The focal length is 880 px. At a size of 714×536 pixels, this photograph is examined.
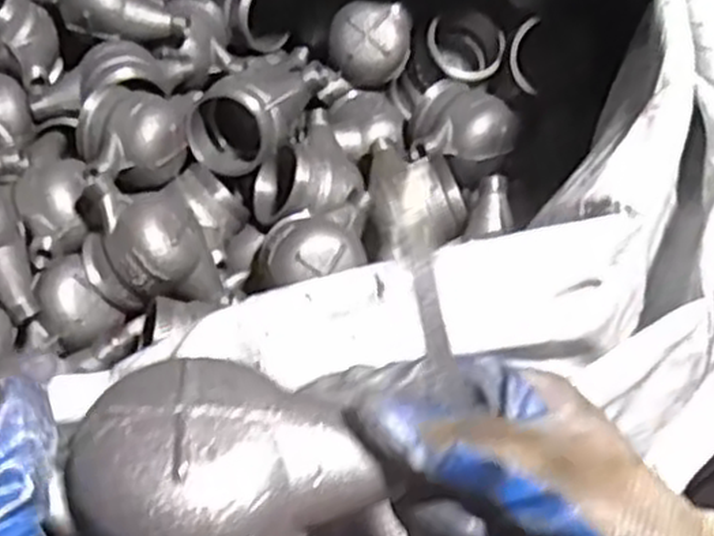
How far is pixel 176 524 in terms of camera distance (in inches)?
10.16

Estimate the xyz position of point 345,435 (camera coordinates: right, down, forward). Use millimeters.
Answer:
(-4, 56, 290)

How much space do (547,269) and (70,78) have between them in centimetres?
54.7

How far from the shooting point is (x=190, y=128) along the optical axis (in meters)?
0.789

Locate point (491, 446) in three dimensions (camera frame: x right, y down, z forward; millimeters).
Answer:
(43, 57, 278)

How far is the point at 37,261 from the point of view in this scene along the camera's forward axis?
0.700 meters

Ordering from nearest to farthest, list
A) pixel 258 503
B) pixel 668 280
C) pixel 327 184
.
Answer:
pixel 258 503
pixel 668 280
pixel 327 184

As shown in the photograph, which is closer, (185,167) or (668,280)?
(668,280)

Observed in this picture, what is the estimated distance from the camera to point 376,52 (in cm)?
85.8

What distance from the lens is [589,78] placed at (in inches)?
31.86

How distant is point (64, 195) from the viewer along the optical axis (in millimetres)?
725

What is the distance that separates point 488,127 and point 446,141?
4.4 centimetres

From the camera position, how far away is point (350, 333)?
0.468 metres

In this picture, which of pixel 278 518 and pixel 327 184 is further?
pixel 327 184

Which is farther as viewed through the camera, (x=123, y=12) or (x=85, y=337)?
(x=123, y=12)

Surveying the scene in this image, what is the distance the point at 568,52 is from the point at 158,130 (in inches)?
14.82

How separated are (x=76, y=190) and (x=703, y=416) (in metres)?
0.573

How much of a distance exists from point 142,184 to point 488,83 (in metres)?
0.352

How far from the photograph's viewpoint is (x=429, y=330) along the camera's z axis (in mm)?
320

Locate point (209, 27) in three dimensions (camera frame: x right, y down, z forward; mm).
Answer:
(-153, -246, 913)

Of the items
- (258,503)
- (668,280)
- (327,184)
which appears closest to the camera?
(258,503)

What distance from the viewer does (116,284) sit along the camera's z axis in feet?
2.314

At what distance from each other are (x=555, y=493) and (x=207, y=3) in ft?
2.497
